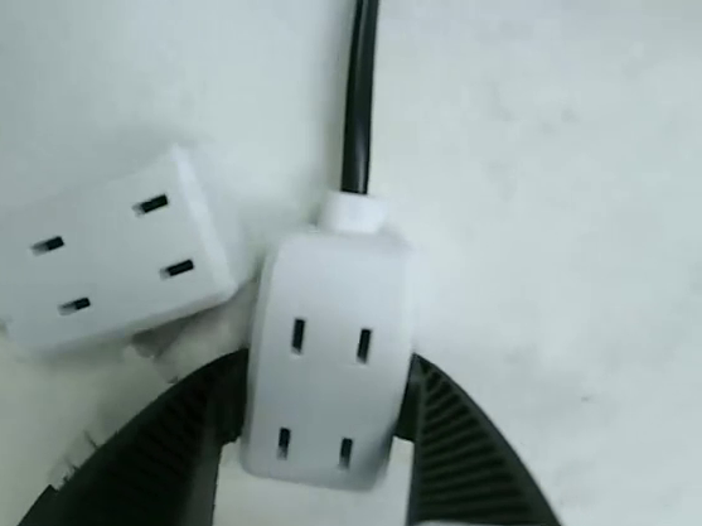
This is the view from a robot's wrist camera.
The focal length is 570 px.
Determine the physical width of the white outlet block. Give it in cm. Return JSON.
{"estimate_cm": 3.2}
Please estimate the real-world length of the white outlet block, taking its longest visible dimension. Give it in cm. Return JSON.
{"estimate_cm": 6.0}
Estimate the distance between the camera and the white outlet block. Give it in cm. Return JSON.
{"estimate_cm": 11.2}
